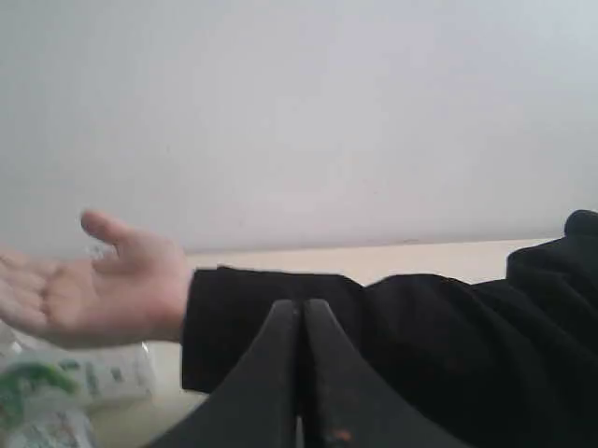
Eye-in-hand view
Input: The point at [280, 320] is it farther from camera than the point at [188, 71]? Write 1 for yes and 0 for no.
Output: 0
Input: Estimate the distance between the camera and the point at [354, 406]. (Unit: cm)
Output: Approximately 7.1 centimetres.
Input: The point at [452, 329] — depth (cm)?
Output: Approximately 25.8 centimetres.
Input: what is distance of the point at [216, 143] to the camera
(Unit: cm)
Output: Approximately 66.5 centimetres.
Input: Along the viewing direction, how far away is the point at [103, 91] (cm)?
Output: Approximately 63.4 centimetres.
